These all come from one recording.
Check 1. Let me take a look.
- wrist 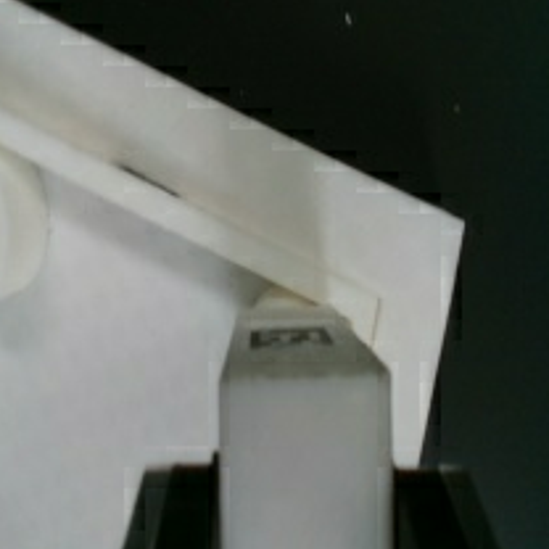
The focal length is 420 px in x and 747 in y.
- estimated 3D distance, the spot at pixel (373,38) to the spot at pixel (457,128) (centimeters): 3.7
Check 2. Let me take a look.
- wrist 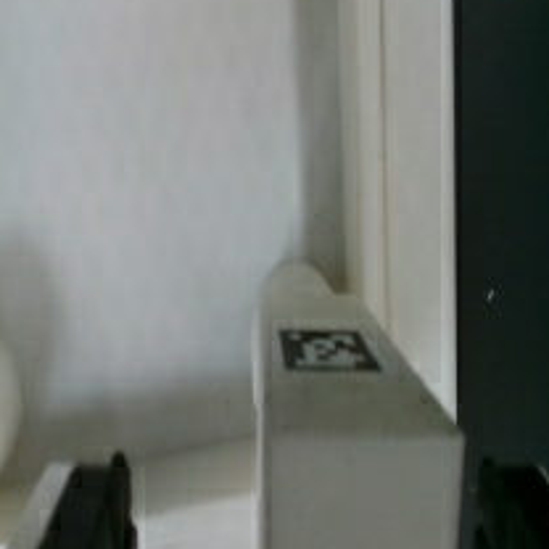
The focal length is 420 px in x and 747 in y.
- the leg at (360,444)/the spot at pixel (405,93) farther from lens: spot at pixel (405,93)
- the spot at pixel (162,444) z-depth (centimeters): 15.6
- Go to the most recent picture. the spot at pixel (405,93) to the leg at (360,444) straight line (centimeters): 7.9
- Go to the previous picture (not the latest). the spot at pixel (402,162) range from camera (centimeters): 15.9
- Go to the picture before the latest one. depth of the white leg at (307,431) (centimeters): 7.2
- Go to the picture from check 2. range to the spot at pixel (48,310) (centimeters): 14.9
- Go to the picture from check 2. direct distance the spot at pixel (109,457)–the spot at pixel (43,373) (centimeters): 2.9
